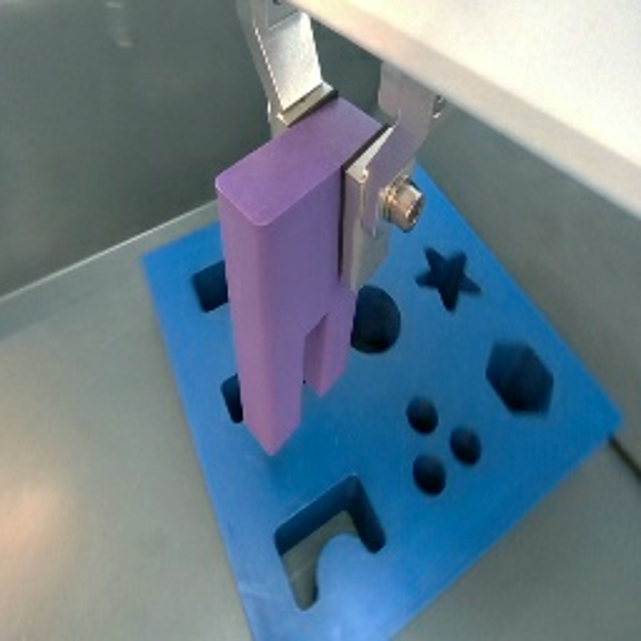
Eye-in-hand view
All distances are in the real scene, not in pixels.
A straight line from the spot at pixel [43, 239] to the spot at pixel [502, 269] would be 35.9 cm long.
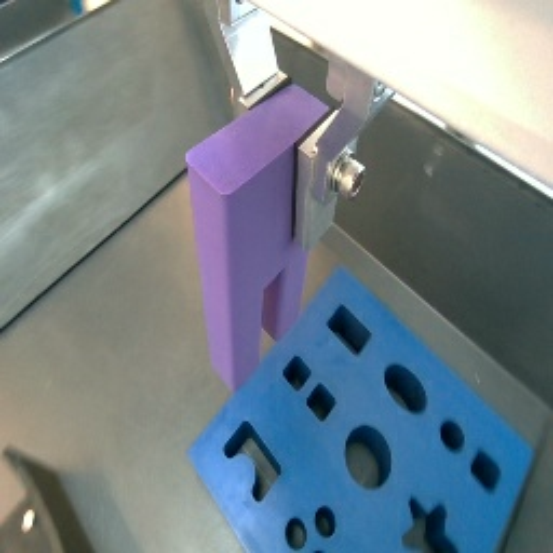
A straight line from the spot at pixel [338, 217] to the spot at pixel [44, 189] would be 38.7 cm long.
